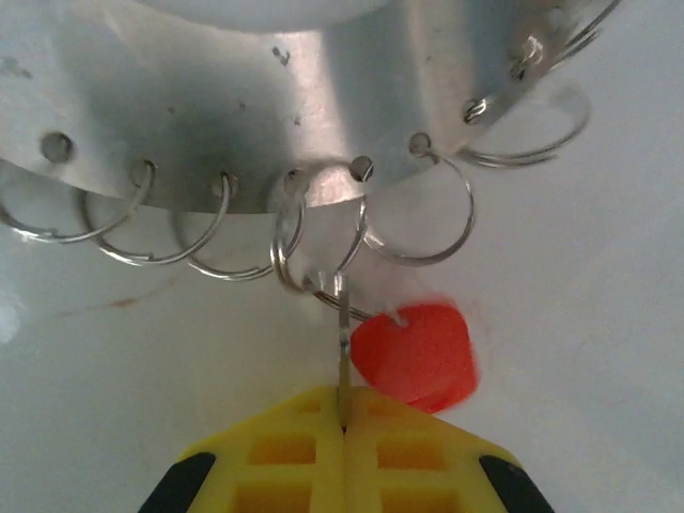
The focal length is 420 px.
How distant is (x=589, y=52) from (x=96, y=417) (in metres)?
0.13

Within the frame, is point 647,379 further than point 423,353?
Yes

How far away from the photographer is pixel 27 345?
2.88 inches

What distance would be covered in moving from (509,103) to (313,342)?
0.215 feet

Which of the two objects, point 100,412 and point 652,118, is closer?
point 100,412

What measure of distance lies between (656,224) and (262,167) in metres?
0.11

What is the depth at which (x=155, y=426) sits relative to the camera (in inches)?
3.38

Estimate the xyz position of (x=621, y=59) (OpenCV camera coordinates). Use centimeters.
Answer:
(6.5, -4.5, 9.5)

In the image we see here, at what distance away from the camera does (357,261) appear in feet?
0.29

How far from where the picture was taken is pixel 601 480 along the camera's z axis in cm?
14.7

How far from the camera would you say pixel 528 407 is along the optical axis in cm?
12.2

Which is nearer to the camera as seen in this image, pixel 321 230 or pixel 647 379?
pixel 321 230

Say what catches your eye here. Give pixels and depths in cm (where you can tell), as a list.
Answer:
- thin silver key [342, 358]
- keyring [301, 219]
- worktop [599, 321]: 12.1 cm
- small split ring [321, 239]

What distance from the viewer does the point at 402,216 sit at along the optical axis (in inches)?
3.52

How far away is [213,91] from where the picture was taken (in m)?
0.07

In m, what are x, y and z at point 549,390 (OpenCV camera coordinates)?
(0.062, 0.040, 0.123)

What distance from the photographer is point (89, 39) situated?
0.200 feet

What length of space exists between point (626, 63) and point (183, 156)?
3.94 inches
